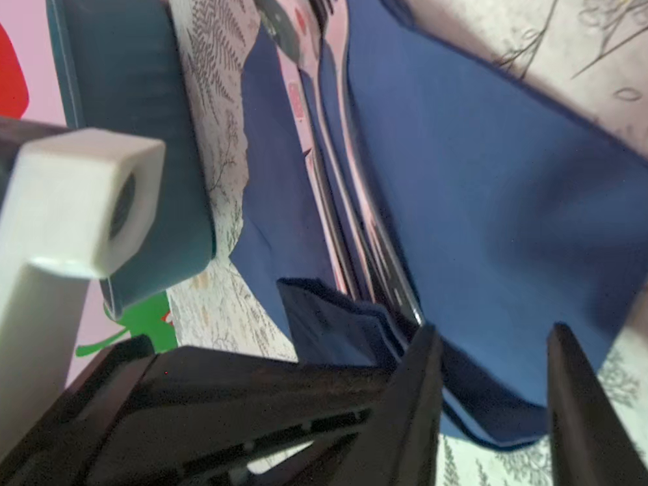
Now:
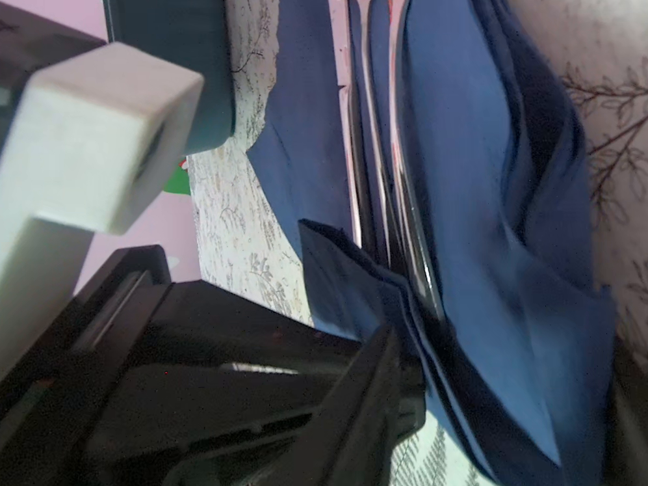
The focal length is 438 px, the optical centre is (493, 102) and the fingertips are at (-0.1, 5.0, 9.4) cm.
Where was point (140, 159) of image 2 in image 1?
[115, 200]
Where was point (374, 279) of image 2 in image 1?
[353, 315]
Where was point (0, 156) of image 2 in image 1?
out of view
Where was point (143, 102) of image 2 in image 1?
[113, 153]
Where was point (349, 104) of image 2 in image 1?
[315, 166]
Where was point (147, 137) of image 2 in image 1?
[119, 180]
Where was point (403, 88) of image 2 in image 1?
[355, 129]
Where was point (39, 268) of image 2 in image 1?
[35, 321]
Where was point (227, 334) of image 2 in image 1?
[214, 379]
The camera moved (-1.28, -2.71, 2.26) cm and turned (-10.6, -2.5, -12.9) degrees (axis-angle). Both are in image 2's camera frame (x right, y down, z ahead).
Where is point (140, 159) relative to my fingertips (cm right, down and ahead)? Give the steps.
Same point in image 1: (115, 200)
Lens distortion: small
With the camera's turn undone = (115, 200) rotated by (10.6, 2.5, 12.9) degrees = (146, 36)
Shift in y = 36 − 159 = -123 px
Pixels from centre = 36 − 102 = -66 px
Depth = (focal length × move down − pixels from centre × move ahead) / shift = (438 × (-2.71) − (-66) × 2.26) / (-123) = (-1186.98 − (-149.16)) / (-123) = -1037.82 / (-123) = 8.4 cm
Right of the camera = (x − centre x) × depth / focal length = (140 − 493) × 8.4 / 438 = -6.8 cm
Down from the camera = (y − centre y) × depth / focal length = (159 − 102) × 8.4 / 438 = 1.1 cm
Offset = (right, down, depth) − fingertips = (-6.8, 1.1, 8.4) − (-0.1, 5.0, 9.4) = (-6.7, -3.9, -1.0) cm
Between the fingers? no
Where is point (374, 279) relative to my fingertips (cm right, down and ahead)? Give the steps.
Same point in image 1: (353, 315)
Lens distortion: small
With the camera's turn undone = (353, 315) rotated by (10.6, 2.5, 12.9) degrees = (350, 190)
Shift in y = 190 − 279 = -89 px
Pixels from centre = 190 − 102 = 88 px
Depth = (focal length × move down − pixels from centre × move ahead) / shift = (438 × (-2.71) − 88 × 2.26) / (-89) = (-1186.98 − 198.88) / (-89) = -1385.86 / (-89) = 15.6 cm
Right of the camera ≈ -4.2 cm
Down from the camera ≈ 5.9 cm
Offset = (right, down, depth) − fingertips = (-4.2, 5.9, 15.6) − (-0.1, 5.0, 9.4) = (-4.1, 0.9, 6.2) cm
Between the fingers? no
